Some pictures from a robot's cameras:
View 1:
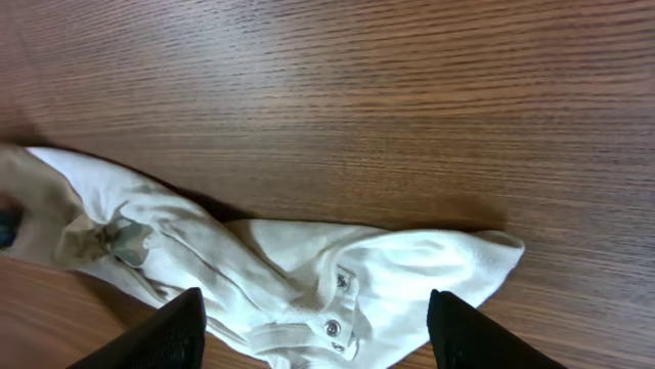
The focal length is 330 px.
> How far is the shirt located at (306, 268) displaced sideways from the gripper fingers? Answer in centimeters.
left by 1.2 centimeters
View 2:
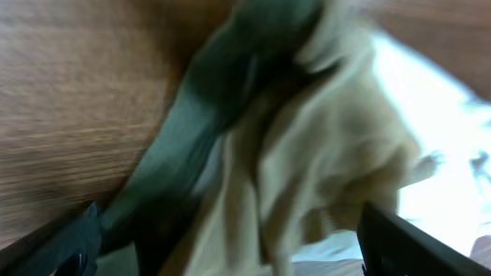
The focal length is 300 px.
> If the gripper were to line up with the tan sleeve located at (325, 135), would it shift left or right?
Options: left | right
right
